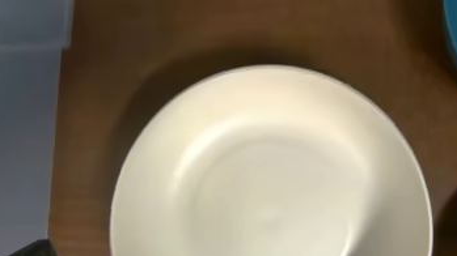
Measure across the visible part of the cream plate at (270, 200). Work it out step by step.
Real size ≈ 20.1 cm
Edge pixels: (111, 205), (430, 205)
Size in pixels = 430 - 111 = 319 px
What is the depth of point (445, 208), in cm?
30.7
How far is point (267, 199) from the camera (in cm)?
31.4
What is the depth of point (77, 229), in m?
0.319
